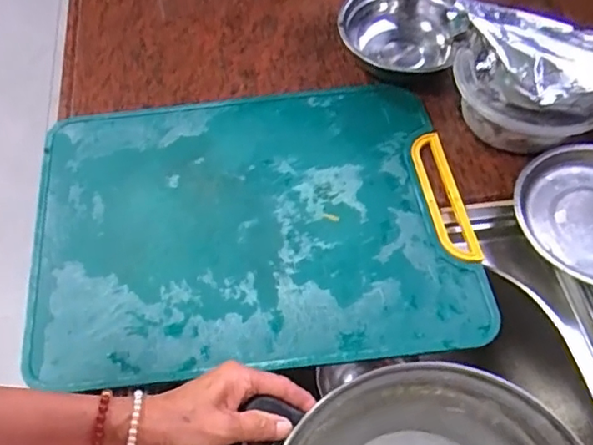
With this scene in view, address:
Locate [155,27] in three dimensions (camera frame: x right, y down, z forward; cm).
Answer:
(-17.4, -24.0, 67.6)

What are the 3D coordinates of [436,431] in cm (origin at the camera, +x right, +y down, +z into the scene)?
(11.0, 16.5, 44.6)

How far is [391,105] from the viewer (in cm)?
60.3

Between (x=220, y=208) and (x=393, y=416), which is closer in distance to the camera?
(x=393, y=416)

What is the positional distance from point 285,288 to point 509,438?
0.207 meters

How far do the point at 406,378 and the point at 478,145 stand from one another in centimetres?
26.8

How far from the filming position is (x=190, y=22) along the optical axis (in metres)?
0.678

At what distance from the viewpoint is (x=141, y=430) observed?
34.8cm

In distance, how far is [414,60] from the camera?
0.659 m

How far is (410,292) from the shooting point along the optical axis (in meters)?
0.488

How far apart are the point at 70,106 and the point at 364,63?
0.341 m

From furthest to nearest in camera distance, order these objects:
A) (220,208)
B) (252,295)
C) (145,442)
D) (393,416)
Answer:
(220,208), (252,295), (393,416), (145,442)

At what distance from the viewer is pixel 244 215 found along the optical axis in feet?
1.713

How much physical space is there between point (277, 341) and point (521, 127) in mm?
294

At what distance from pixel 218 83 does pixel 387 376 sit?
0.386 metres

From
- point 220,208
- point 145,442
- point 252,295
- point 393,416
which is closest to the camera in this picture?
point 145,442

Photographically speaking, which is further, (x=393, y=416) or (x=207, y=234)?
(x=207, y=234)

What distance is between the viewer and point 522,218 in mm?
523

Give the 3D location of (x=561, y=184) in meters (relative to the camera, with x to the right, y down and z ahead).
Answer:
(0.249, -0.036, 0.550)

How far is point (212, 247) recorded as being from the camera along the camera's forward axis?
50.8cm

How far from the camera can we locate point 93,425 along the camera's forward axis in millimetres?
345

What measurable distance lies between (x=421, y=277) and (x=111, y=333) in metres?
0.273

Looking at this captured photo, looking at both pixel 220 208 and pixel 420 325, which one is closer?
pixel 420 325
